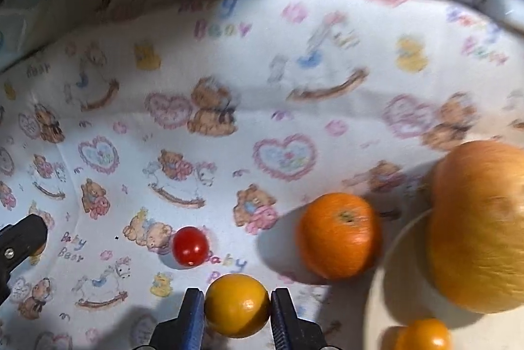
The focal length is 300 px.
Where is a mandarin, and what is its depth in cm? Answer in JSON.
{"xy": [337, 234], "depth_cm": 14.5}
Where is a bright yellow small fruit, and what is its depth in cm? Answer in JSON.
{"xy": [237, 305], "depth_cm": 11.8}
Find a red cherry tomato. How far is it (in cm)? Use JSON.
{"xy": [190, 246], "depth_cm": 18.0}
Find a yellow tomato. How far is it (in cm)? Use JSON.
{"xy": [422, 344], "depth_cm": 10.5}
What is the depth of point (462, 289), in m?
0.10
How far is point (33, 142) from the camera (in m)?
0.20
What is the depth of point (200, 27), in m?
0.12
